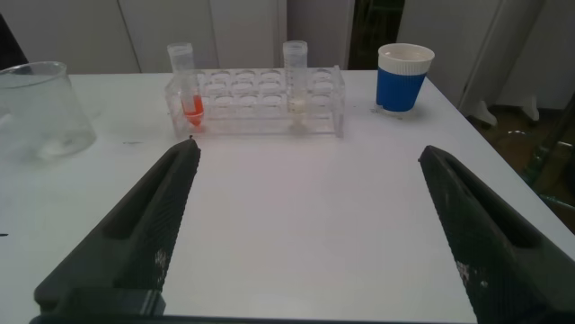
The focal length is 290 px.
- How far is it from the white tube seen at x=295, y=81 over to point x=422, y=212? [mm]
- Looks like 217 millimetres.
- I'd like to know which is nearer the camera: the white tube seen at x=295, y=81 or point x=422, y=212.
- point x=422, y=212
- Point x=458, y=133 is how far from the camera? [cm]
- Estimated at 41.3 centimetres.
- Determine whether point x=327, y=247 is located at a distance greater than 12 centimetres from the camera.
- yep
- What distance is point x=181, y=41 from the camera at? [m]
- 1.321 metres.
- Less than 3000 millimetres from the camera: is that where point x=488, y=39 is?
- yep
